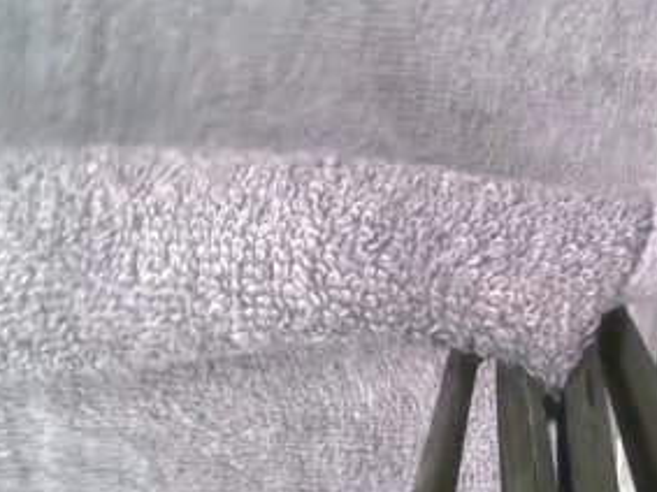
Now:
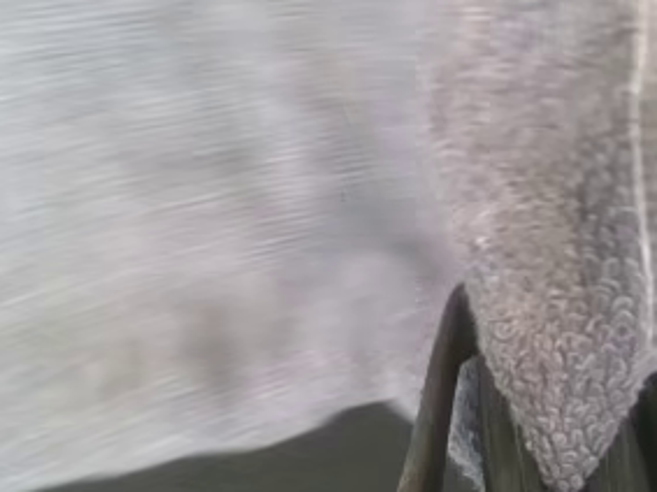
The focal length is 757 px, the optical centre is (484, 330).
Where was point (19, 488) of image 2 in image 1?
out of view
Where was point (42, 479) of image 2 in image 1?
out of view
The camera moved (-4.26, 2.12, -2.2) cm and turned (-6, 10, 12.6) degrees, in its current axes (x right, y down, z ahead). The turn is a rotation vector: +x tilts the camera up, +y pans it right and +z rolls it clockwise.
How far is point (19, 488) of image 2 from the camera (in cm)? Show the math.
Same point in image 1: out of view, so can't triangulate
Depth by eye ≈ 20.9 cm
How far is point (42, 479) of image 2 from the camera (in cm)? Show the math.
Same point in image 1: out of view, so can't triangulate
Depth by eye ≈ 21.0 cm
